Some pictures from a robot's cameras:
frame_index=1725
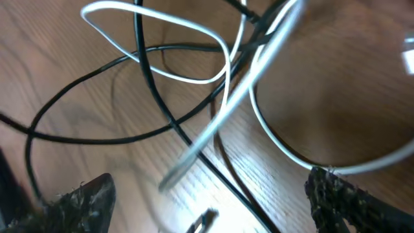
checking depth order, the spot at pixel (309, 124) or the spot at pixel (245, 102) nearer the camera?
the spot at pixel (309, 124)
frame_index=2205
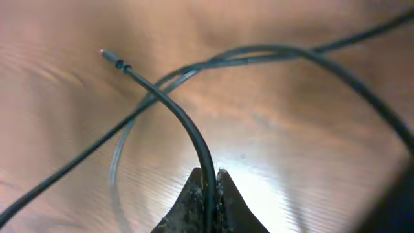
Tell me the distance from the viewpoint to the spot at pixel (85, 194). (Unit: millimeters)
about 286 mm
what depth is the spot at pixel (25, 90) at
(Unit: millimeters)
about 352 mm
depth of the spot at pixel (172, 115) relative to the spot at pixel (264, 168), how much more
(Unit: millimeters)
about 42 mm
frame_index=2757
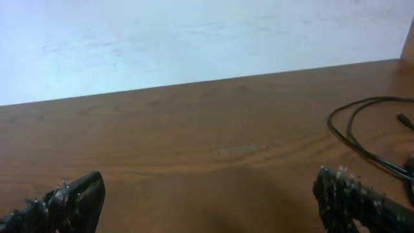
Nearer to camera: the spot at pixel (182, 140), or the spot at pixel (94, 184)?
the spot at pixel (94, 184)
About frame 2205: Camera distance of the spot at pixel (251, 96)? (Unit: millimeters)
about 214 mm
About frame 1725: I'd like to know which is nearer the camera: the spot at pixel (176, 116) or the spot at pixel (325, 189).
the spot at pixel (325, 189)
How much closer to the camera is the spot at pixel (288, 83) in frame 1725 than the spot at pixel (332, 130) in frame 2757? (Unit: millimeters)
216 mm
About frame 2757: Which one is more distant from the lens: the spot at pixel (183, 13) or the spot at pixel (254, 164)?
the spot at pixel (183, 13)
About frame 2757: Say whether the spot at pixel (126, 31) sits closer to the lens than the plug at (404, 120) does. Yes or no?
no
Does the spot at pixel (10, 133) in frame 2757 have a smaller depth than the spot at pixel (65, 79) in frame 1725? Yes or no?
no
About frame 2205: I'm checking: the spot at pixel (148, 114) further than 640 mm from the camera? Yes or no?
no
